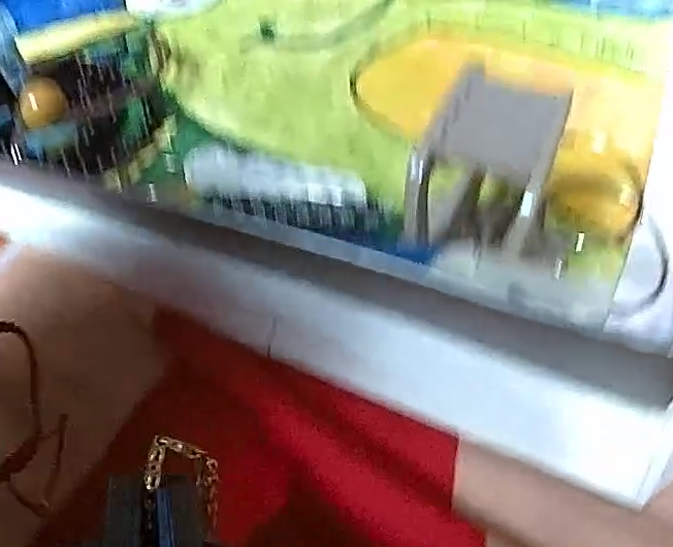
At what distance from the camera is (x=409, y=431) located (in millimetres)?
167

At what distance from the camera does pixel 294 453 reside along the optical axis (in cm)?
15.9

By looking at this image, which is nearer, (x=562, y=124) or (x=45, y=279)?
(x=562, y=124)

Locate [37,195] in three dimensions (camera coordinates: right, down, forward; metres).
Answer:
(-0.102, -0.029, 0.202)

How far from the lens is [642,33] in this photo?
0.235 meters

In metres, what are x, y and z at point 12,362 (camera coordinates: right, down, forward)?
(-0.100, 0.028, 0.178)

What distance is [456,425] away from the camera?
0.553 ft

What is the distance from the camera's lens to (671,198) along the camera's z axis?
187 mm

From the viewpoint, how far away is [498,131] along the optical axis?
0.463 feet

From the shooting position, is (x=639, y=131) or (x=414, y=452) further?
(x=639, y=131)

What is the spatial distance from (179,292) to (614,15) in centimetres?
21.7

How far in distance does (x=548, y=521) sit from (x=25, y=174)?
19.1 centimetres

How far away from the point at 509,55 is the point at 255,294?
0.453 feet

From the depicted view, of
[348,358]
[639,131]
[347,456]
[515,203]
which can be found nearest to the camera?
[515,203]

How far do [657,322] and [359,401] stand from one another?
90mm

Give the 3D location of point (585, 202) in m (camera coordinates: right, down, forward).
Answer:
(0.080, -0.023, 0.189)

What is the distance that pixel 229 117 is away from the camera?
223 mm

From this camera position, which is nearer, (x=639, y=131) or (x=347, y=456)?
(x=347, y=456)

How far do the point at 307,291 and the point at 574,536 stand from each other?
0.099m

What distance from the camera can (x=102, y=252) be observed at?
197 mm

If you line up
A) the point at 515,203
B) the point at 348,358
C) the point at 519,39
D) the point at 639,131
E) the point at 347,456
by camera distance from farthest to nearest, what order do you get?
the point at 519,39
the point at 639,131
the point at 348,358
the point at 347,456
the point at 515,203

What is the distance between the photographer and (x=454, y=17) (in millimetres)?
248

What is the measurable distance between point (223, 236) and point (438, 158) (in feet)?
0.225
